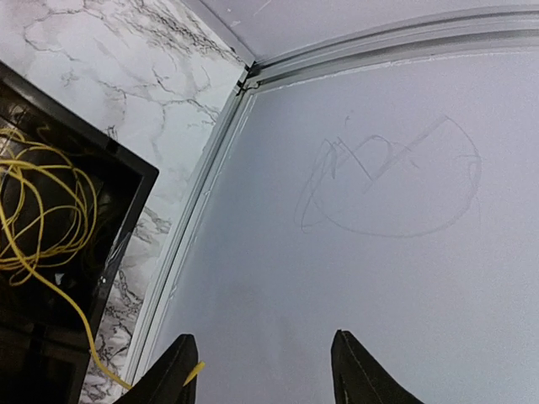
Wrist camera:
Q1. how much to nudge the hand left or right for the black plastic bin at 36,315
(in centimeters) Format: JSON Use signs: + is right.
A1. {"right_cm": -12.4}

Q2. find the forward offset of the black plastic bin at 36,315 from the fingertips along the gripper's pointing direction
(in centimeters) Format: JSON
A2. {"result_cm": 1.6}

